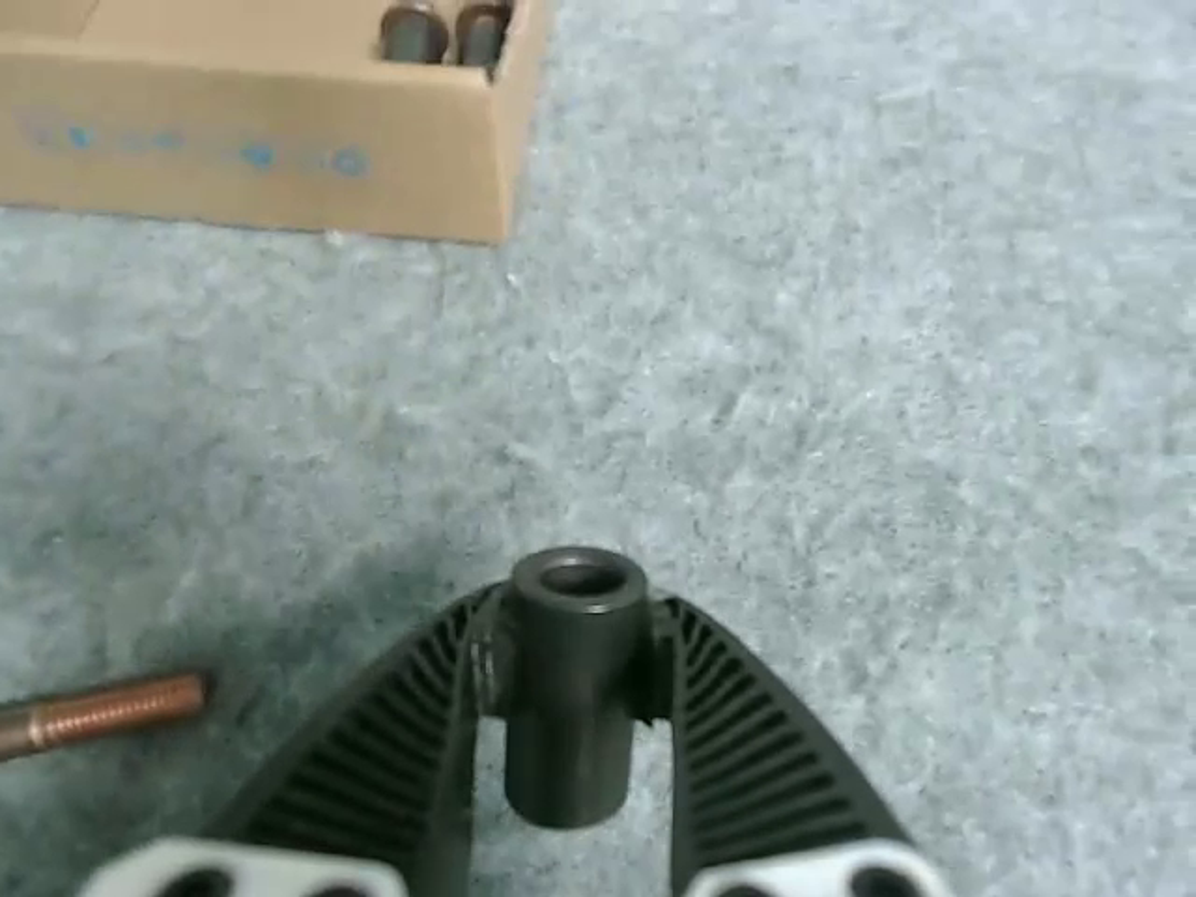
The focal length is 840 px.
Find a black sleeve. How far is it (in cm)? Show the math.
Position in the image: (570, 720)
Opposite edges: (565, 548), (565, 828)
Apparent size = 828 - 548 = 280 px
Actual size ≈ 4.0 cm
Distance from the camera = focal length * actual size / apparent size = 840 * 4.0 / 280 = 12.0 cm
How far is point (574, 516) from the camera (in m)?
0.190
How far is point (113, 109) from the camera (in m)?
0.200
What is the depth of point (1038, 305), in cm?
22.6
